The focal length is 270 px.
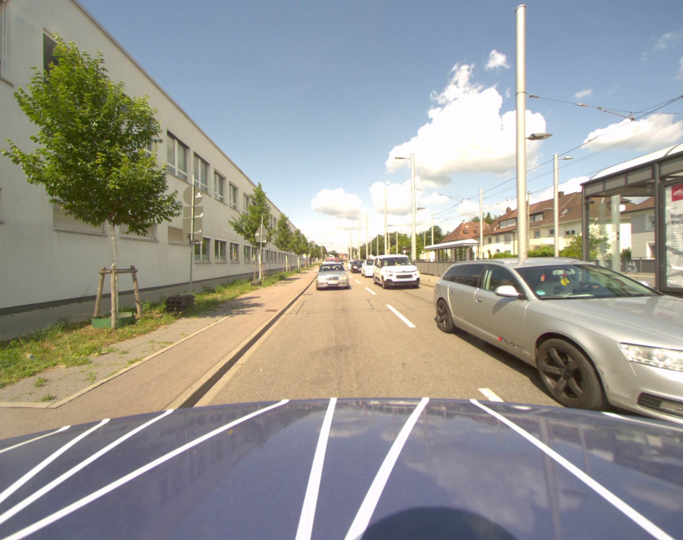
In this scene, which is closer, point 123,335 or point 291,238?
point 123,335

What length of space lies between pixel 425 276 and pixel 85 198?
49.7 feet

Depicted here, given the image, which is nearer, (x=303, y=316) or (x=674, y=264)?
(x=674, y=264)

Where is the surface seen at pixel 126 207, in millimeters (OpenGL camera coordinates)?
(-4227, 1217, -5169)

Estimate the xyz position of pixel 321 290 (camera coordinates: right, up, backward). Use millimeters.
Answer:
(-1135, -1100, -14756)

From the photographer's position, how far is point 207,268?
1806cm

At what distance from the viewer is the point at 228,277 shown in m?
21.7

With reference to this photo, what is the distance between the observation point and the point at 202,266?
17.4 meters

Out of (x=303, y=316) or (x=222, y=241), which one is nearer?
(x=303, y=316)

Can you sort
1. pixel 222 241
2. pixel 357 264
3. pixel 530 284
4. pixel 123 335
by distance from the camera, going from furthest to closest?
pixel 357 264 > pixel 222 241 > pixel 123 335 > pixel 530 284

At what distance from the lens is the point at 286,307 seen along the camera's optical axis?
30.6 feet

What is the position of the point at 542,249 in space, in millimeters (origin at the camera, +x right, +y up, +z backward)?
(25914, 2665, -35851)

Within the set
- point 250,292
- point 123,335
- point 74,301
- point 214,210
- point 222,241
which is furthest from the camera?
point 222,241

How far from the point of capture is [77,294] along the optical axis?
28.6 feet

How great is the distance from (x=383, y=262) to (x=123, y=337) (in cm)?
1212

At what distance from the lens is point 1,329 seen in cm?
611

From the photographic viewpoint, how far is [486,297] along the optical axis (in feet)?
12.8

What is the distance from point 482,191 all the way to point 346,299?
83.0 feet

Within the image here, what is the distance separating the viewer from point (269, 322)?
7.14 metres

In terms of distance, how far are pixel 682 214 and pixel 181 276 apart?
17843 millimetres

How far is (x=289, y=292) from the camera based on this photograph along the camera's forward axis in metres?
13.5

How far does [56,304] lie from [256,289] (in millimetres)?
7017

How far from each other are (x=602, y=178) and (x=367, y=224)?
124 feet
